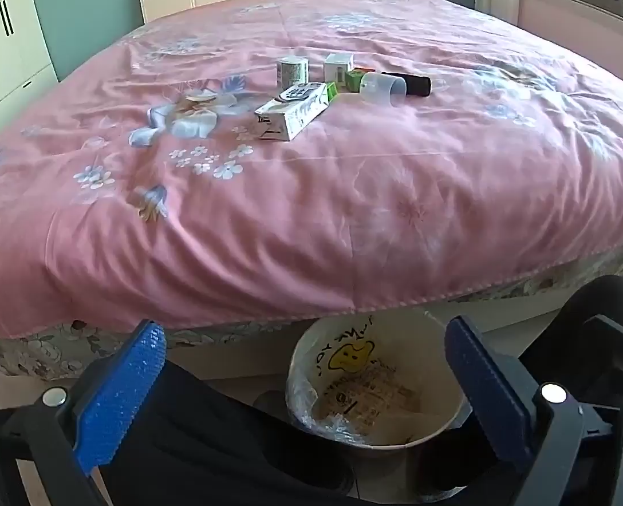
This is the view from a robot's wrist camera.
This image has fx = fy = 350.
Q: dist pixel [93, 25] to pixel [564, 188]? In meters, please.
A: It comes to 2.751m.
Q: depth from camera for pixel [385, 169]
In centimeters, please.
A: About 36.1cm.
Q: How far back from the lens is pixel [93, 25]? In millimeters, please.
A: Maybe 1717mm.
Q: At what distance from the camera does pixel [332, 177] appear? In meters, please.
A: About 0.361m.
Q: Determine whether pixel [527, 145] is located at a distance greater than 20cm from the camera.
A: yep
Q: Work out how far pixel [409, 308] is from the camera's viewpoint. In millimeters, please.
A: The depth is 524mm.
